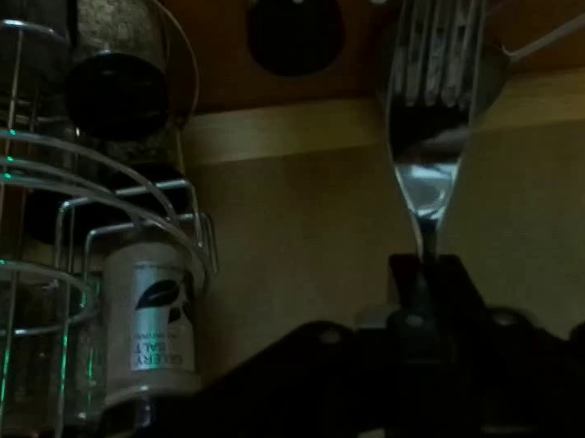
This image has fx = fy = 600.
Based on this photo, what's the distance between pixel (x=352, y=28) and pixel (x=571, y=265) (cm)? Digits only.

21.0

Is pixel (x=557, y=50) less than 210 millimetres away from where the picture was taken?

nope

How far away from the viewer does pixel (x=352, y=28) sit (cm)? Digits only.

39.4

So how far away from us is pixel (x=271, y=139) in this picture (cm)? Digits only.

43.5

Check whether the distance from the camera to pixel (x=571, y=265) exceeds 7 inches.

yep

